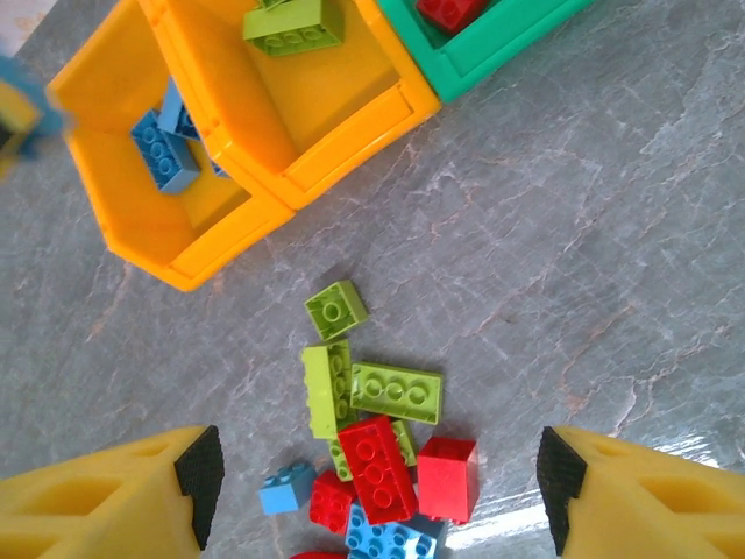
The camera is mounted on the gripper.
Measured against the green container at (x=456, y=63), the lime green brick at (x=338, y=309) falls to the left in the image.
Toward the green container at (x=456, y=63), the lime green brick at (x=338, y=309) must move in the image in this vertical direction: up.
the on-screen vertical direction for getting the green container at (x=456, y=63) to the lime green lego at (x=391, y=390) is down
